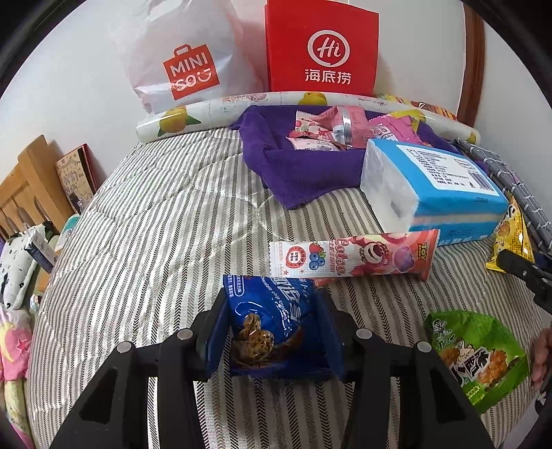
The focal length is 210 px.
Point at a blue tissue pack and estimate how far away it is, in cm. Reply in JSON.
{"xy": [438, 183], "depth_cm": 11.3}
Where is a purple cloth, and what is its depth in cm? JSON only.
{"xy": [304, 169], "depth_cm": 17.5}
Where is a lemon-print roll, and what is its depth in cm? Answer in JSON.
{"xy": [207, 111], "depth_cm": 30.3}
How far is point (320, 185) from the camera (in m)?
0.188
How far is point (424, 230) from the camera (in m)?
0.120
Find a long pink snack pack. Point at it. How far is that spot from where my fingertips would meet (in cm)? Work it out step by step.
Where the fingertips would meet: pixel (272, 295), depth ≈ 13.1 cm
Long pink snack pack: pixel (352, 254), depth ≈ 12.2 cm
Forward = object depth - fingertip depth = 12.2 - 13.1 = -0.9 cm
Right of the fingertips ≈ 4.9 cm
Down from the fingertips ≈ -2.6 cm
Distance = sqrt(forward^2 + right^2 + down^2) = sqrt((-0.9)^2 + 4.9^2 + (-2.6)^2) = 5.6 cm
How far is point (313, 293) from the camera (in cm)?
10.5
